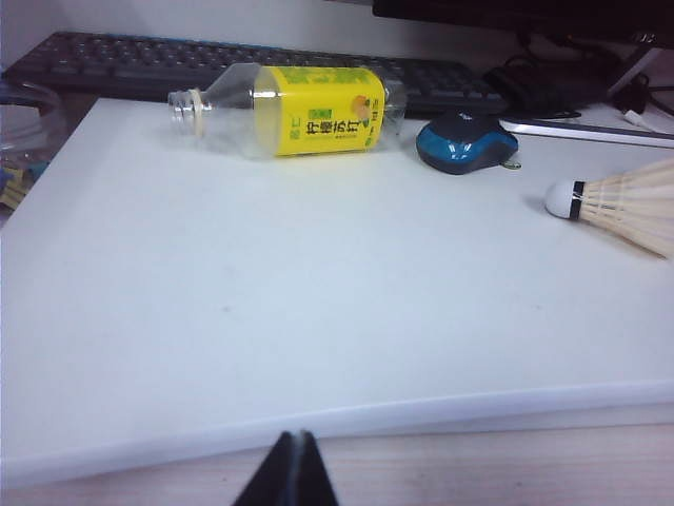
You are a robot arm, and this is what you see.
Query: Splitting the picture with one vertical line so the blue mouse and the shuttlecock land on different sides, which side gets the blue mouse: left or right?
Result: left
Query: Would it be false to say the shuttlecock is to the left of the blue mouse from the camera's view?
Result: yes
Query: Splitting the image down the middle, would the left piece hold less or more of the keyboard seen at (x=134, y=67) than the right piece?
Result: more
Query: Once the photo is flipped left to right, which side of the frame holds the keyboard seen at (x=134, y=67), left or right?
Result: right
